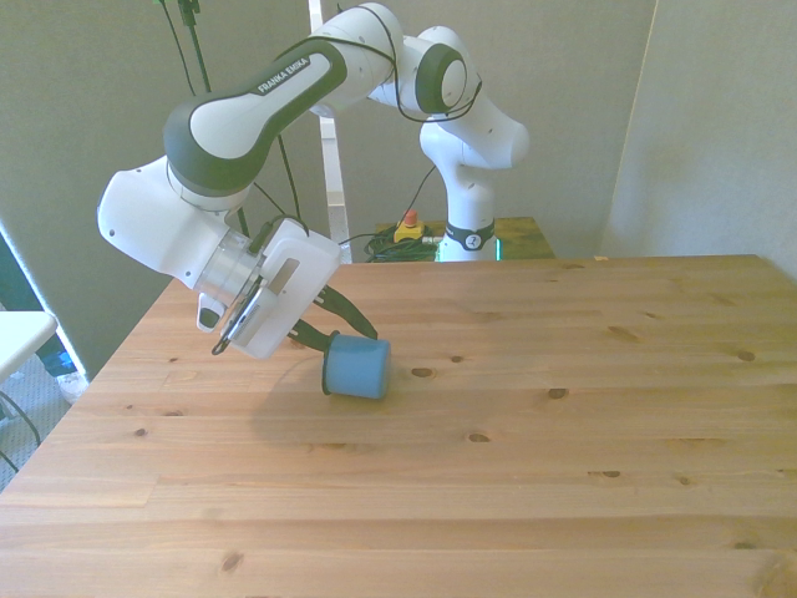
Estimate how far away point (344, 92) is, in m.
0.650
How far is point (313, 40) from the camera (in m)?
0.584
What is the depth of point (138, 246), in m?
0.517
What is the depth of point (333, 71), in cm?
58.9
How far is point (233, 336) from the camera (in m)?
0.621
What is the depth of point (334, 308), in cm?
59.7
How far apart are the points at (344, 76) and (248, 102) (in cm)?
17.3
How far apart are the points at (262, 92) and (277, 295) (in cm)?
22.6
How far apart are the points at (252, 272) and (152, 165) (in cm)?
16.3
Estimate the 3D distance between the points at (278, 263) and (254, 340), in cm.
12.8
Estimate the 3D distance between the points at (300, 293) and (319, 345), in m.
0.090
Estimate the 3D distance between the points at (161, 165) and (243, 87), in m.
0.136
